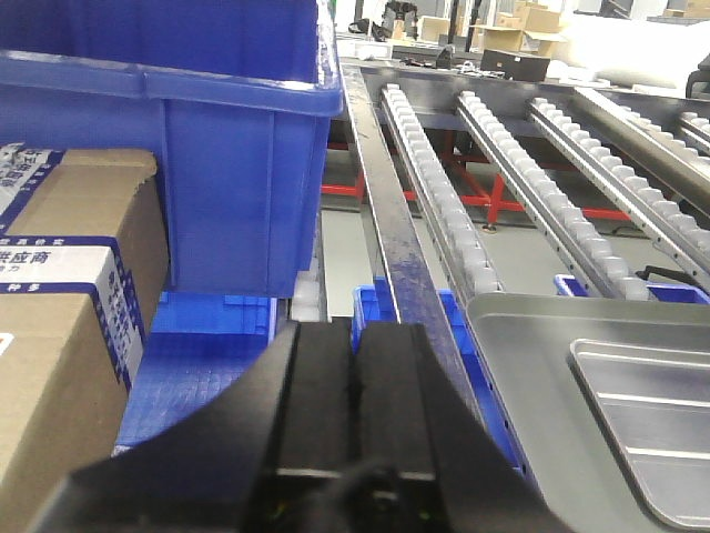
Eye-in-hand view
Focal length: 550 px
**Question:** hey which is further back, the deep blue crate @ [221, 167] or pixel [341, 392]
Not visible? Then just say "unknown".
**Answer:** the deep blue crate @ [221, 167]

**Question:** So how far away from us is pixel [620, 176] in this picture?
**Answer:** 31.1 in

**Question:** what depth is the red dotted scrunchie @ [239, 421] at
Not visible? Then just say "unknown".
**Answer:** unknown

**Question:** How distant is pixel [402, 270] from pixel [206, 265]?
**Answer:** 6.2 in

